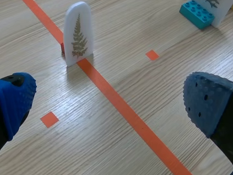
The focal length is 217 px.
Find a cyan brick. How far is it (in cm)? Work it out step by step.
Pixel: (197, 12)
Endpoints: (183, 3), (209, 25)
Size in the image = sqrt((209 - 183)**2 + (25 - 3)**2) = 34 px
Physical size ~ 7.0 cm
Depth = focal length * physical size / size in the image = 217 * 7.0 / 34 = 44.7 cm
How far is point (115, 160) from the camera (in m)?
0.293
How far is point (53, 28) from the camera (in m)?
0.429
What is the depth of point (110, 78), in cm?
36.9
